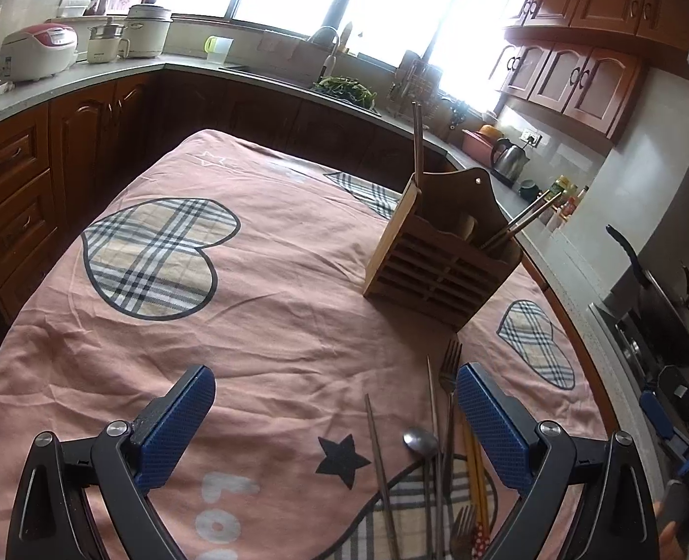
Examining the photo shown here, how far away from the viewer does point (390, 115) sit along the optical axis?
4.694 feet

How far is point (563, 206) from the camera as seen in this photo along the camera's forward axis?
1042 mm

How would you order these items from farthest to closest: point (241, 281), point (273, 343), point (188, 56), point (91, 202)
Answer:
point (188, 56)
point (91, 202)
point (241, 281)
point (273, 343)

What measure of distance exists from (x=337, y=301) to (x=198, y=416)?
23.7 centimetres

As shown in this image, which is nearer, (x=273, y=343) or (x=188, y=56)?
(x=273, y=343)

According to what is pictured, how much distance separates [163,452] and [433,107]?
1.848 metres

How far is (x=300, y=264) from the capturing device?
1.131 feet

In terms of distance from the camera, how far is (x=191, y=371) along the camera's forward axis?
100mm

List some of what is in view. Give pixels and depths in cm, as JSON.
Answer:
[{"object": "spoon", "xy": [420, 441], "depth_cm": 23.2}, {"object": "pink cloth", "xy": [273, 261], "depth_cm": 33.0}, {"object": "wooden utensil holder", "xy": [441, 271], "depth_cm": 32.5}, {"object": "fork", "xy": [449, 375], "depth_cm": 31.0}, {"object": "pink tablecloth", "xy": [273, 301], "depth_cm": 28.7}]

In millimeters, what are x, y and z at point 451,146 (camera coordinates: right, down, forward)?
(593, -731, 1496)

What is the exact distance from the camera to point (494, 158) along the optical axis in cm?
140.3

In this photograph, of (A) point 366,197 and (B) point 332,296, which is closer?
(B) point 332,296

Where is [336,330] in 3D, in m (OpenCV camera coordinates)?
(-0.008, 0.049, 0.296)

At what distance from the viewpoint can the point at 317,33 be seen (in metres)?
1.321

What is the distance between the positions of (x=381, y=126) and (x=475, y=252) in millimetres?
1135

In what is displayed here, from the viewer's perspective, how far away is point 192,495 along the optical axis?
13.9 centimetres

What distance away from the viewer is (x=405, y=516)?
17.9 cm

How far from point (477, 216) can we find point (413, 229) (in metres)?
0.104
